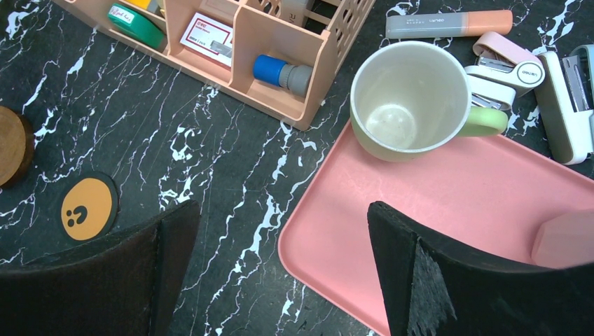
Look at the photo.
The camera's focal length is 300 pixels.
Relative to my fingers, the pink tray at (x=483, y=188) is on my right.
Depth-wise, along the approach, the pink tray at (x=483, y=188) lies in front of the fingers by 89 mm.
